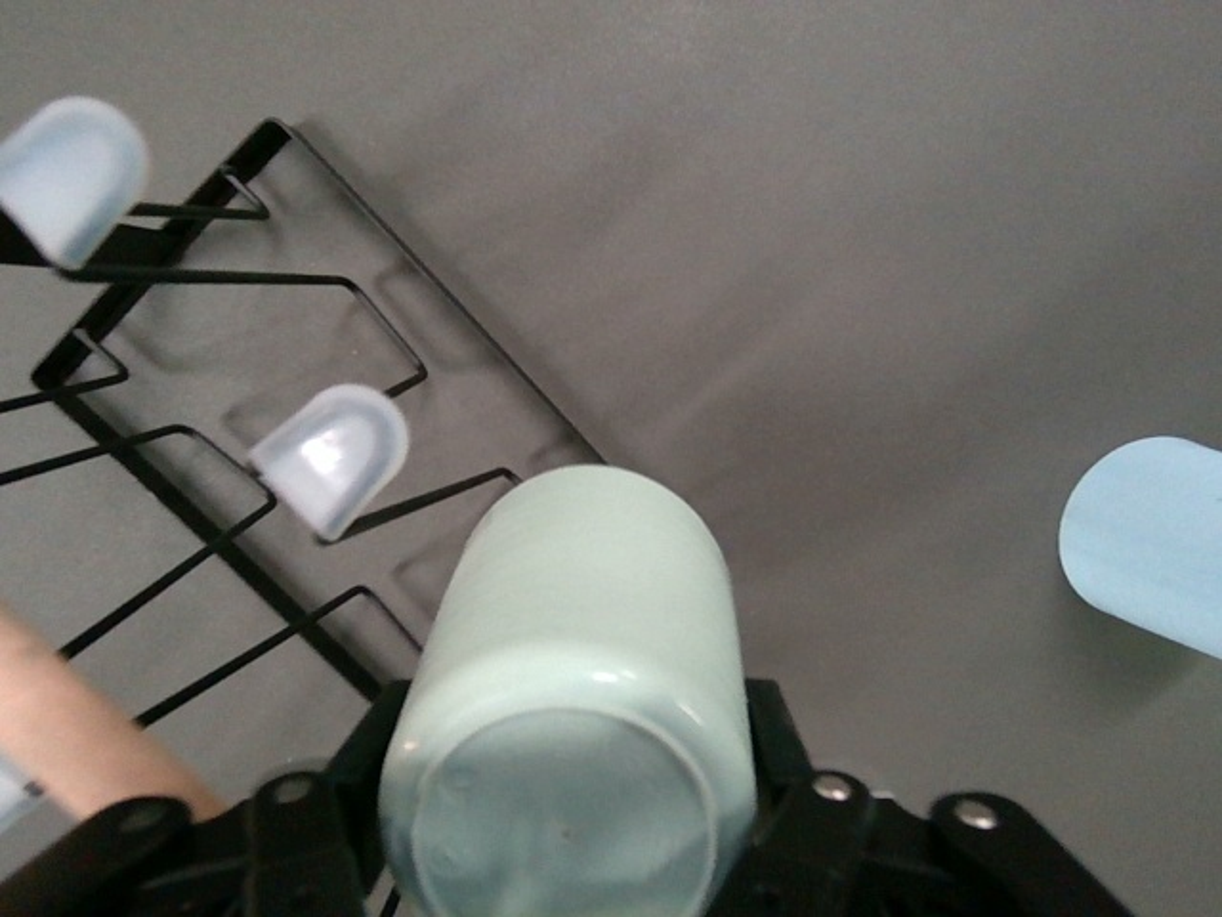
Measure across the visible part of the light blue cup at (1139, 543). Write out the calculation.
True size ≈ 7.4 cm
Opposite edges: (1139, 440), (1139, 627)
Size in pixels = 627 − 440 = 187 px
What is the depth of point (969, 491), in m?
0.29
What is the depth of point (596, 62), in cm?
25.8
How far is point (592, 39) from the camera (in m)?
0.26
